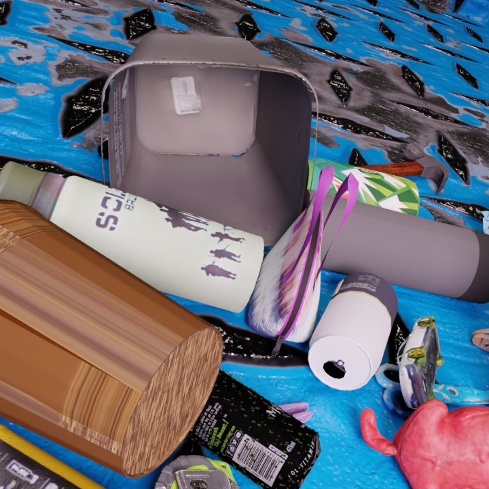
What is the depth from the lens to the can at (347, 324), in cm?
57.6
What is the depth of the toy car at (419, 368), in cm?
57.4
